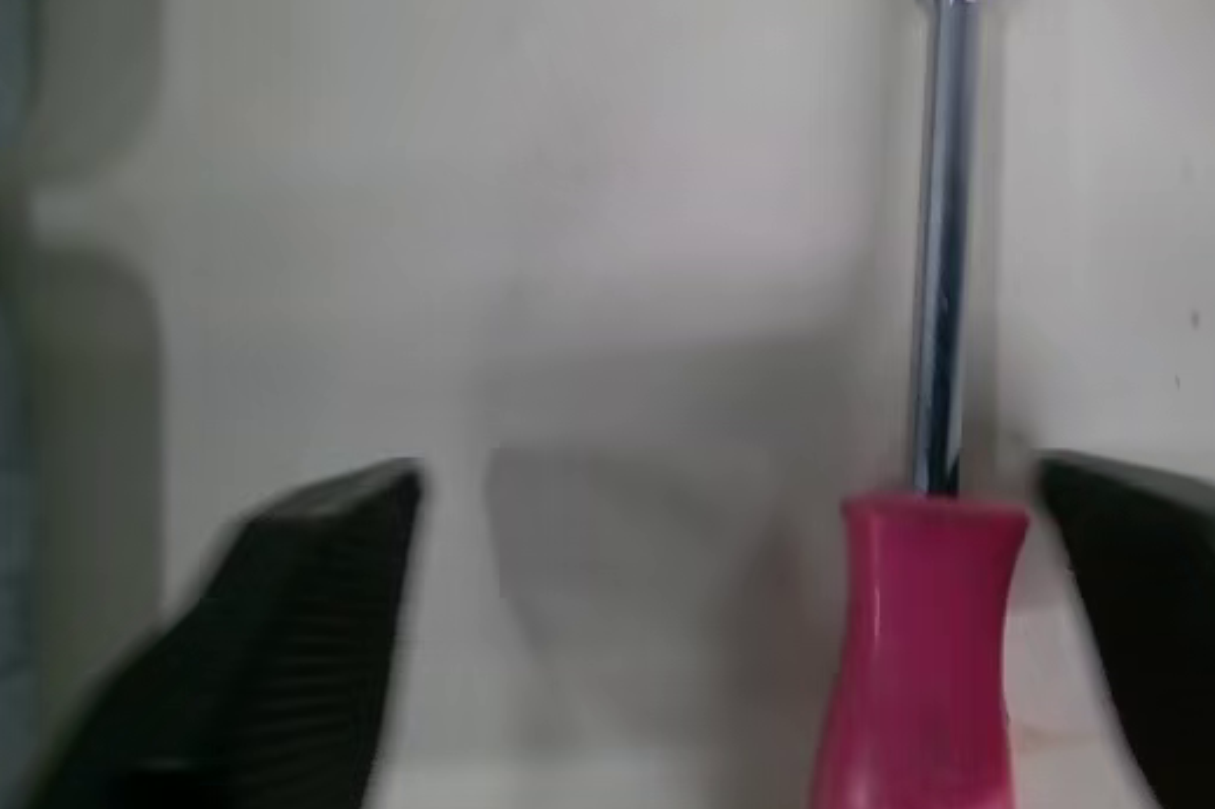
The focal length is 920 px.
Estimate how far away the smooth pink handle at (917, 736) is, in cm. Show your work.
Actual span ≈ 1.8 cm
Edges: (824, 732), (1007, 741)
Span in pixels = √((1007 - 824)² + (741 - 732)²) = 183 px
Depth = focal length × actual span / span in pixels = 920 × 1.8 / 183 = 9.0 cm
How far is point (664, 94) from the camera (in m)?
0.107
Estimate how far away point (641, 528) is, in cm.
10.7
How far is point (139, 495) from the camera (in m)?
0.112
